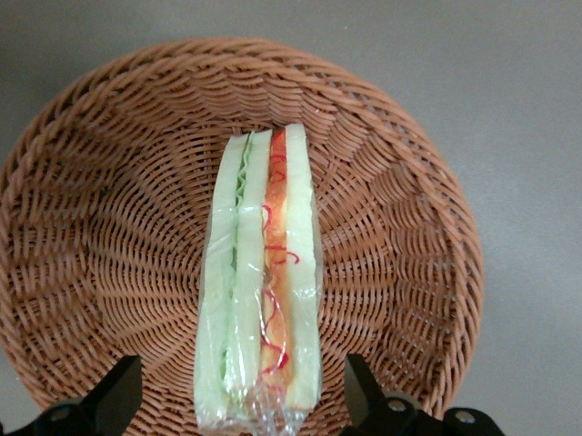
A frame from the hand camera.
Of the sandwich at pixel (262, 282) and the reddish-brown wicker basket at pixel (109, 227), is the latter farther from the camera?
Yes

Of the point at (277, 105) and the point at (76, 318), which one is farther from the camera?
The point at (76, 318), by depth.

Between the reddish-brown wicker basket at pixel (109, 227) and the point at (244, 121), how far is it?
That's roughly 11.9 centimeters.

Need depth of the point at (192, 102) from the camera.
Roughly 20.6 centimeters from the viewpoint.

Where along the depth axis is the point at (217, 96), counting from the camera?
The depth is 20.1 centimeters.

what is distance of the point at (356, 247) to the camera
Close to 23.0 centimeters.

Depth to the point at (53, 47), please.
About 23.2 centimeters from the camera.

